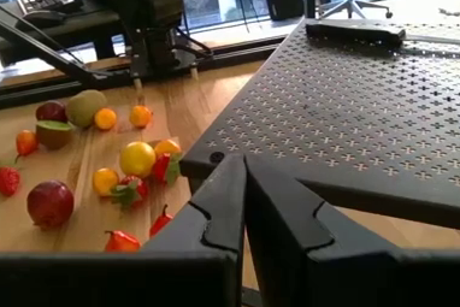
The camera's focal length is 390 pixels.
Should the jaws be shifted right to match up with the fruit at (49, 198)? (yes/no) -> No
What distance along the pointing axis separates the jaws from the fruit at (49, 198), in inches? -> ~9.5 inches
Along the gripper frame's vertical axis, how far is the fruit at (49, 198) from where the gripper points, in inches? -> Down 6.9 inches
